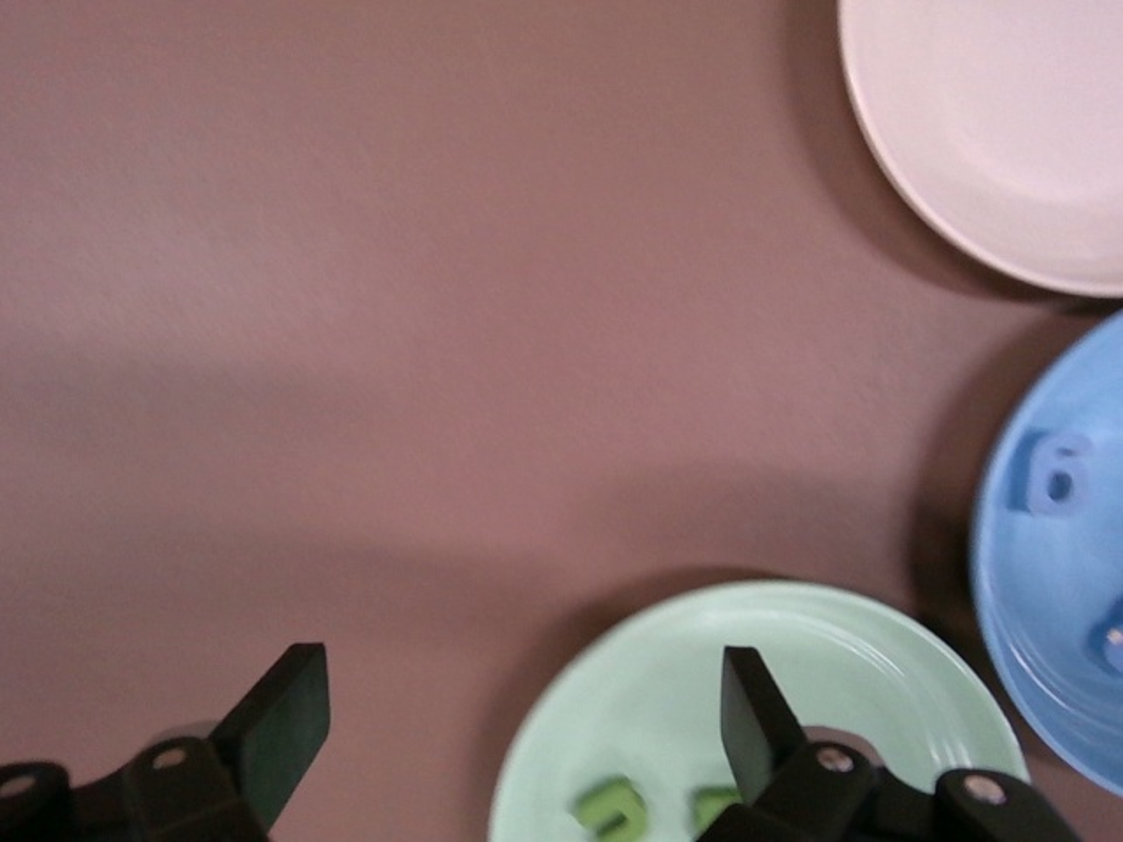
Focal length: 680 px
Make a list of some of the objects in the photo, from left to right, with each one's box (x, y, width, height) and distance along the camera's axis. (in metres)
light green plate: [490, 582, 538, 260]; 0.261 m
blue plate: [972, 314, 151, 481]; 0.262 m

